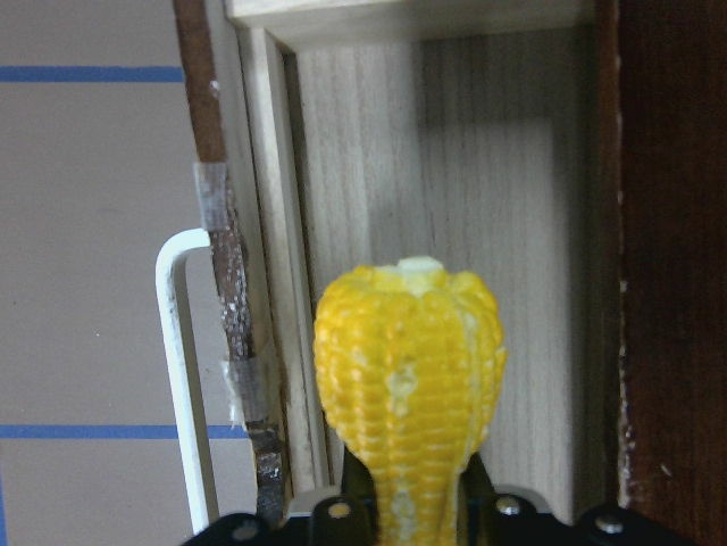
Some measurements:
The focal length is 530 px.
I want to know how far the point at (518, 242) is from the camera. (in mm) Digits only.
231
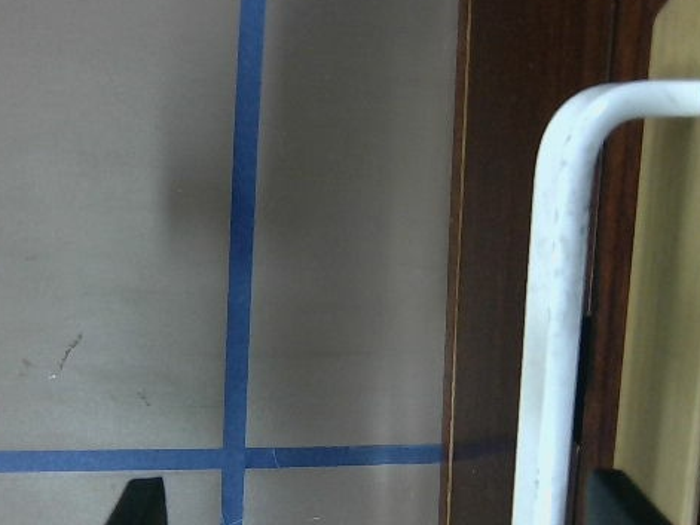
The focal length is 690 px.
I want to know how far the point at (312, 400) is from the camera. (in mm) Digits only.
315
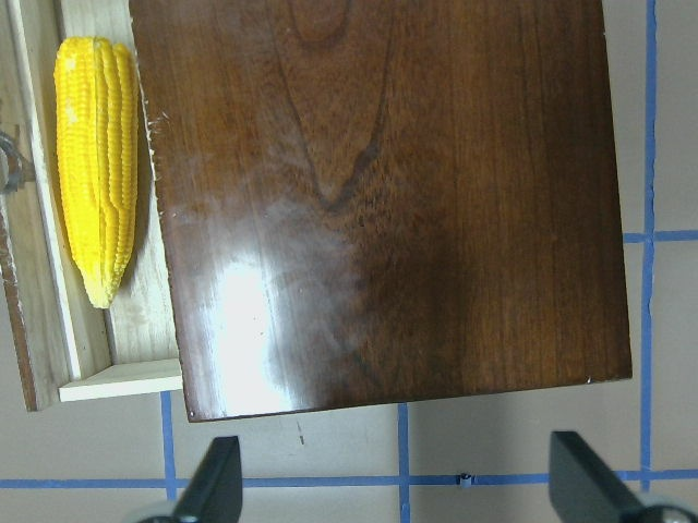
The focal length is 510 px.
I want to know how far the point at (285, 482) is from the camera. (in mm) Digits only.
520
